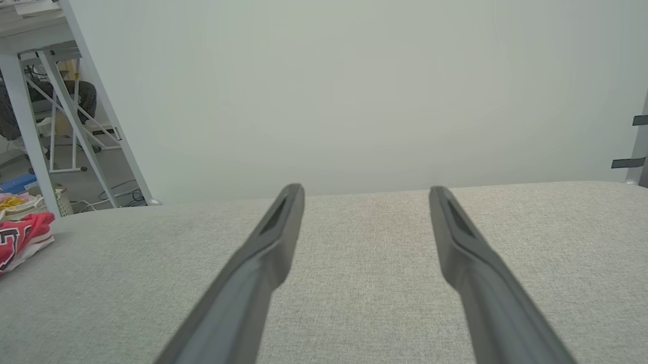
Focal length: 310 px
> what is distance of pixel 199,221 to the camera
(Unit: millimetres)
Around 492 mm.
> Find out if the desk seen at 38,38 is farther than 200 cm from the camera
No.
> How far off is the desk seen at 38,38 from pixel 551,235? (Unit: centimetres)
Around 138.0 cm.
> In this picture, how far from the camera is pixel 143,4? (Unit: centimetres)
Around 65.6 cm.
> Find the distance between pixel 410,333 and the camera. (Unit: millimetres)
Around 253 mm.
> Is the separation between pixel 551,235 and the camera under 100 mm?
No.
